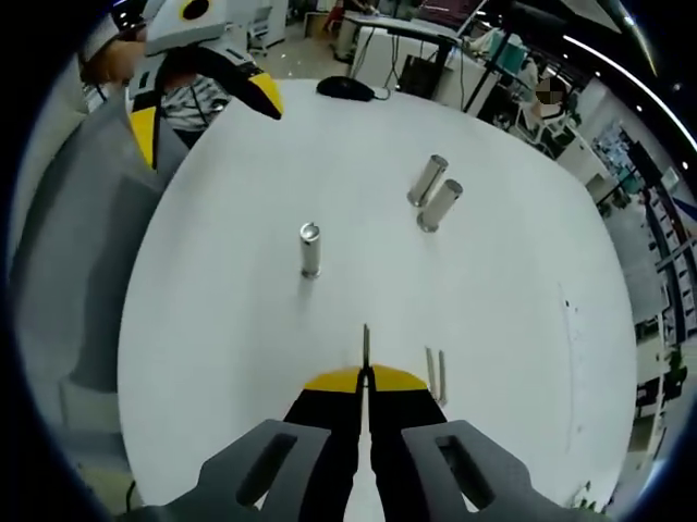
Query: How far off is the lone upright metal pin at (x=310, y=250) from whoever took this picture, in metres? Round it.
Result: Roughly 0.16 m.
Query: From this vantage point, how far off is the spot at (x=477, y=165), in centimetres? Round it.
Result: Approximately 33 cm.
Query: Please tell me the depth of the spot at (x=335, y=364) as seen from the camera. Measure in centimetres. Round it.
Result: Estimated at 17 cm.
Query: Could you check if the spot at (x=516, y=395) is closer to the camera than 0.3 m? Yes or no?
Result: yes
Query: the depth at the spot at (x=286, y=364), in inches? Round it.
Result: Somewhere near 6 in.
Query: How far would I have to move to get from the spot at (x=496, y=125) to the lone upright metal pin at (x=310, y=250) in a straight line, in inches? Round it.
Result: About 98 in apart.
